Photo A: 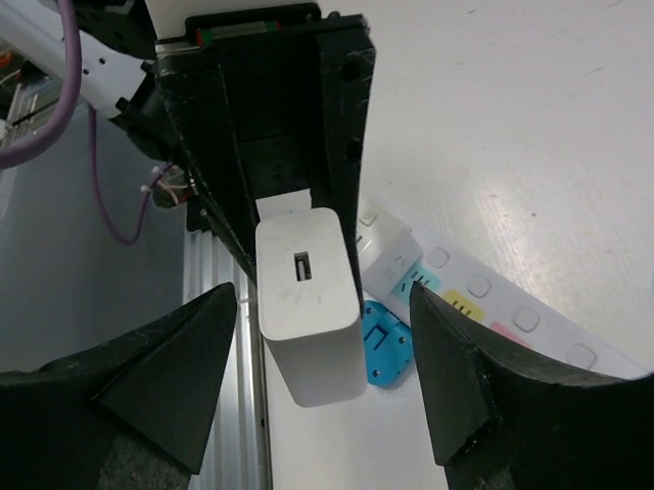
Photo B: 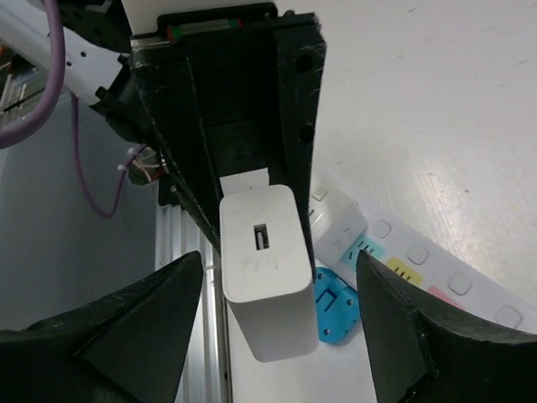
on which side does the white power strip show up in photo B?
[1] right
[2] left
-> 1
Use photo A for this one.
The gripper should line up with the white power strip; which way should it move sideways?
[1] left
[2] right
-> 2
